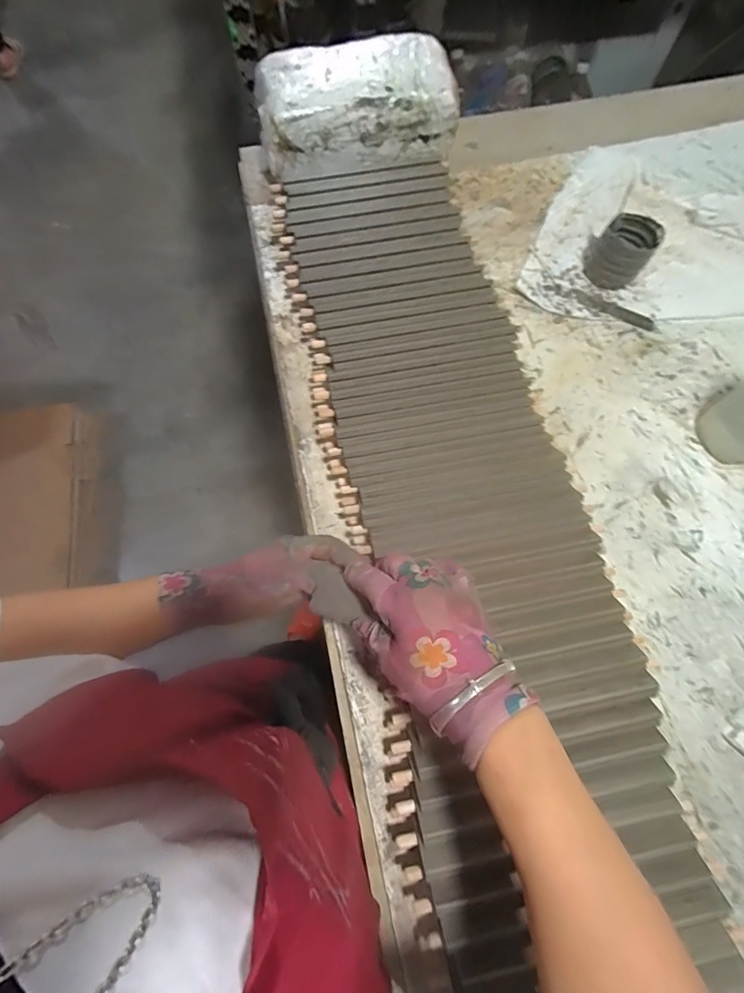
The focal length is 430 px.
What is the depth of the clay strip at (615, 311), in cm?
53.3
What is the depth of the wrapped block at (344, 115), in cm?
54.8
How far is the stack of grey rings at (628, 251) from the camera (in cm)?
52.6
